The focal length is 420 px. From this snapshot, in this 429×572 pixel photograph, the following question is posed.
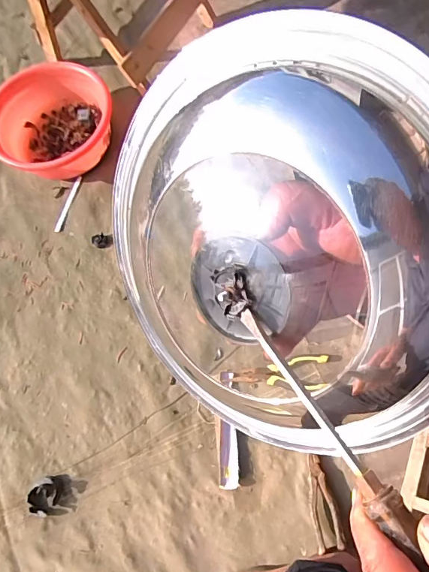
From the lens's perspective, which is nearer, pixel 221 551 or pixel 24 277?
pixel 221 551

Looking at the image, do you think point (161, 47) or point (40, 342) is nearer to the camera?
point (40, 342)

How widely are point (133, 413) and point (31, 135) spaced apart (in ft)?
2.172

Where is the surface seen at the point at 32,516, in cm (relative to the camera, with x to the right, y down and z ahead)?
(-31.0, 40.1, 72.1)

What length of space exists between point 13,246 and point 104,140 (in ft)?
0.944

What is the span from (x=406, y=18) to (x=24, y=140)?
2.941 ft

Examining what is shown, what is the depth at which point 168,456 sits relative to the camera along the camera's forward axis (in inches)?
28.57

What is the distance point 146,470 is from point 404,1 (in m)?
1.156

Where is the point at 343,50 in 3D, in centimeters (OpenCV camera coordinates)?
(6.9, -12.2, 23.1)

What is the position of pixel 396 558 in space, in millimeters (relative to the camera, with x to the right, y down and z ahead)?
(90, 136, 185)

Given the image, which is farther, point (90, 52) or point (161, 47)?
point (90, 52)

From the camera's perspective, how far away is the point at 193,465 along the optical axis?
716mm

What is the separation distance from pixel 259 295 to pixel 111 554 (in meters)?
0.651

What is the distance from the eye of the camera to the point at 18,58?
114.0cm

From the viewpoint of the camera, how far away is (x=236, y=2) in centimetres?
110.2

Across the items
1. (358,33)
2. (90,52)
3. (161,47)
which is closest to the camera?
(358,33)

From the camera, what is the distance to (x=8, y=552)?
27.64 inches

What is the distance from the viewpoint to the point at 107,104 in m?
0.966

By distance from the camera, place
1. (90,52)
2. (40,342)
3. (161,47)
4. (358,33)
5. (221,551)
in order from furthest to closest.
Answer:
(90,52)
(161,47)
(40,342)
(221,551)
(358,33)

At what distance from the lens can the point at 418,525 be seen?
0.645 ft

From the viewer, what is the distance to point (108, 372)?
80.2 cm

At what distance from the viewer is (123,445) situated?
749 mm

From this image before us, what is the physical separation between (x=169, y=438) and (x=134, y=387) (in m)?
0.116
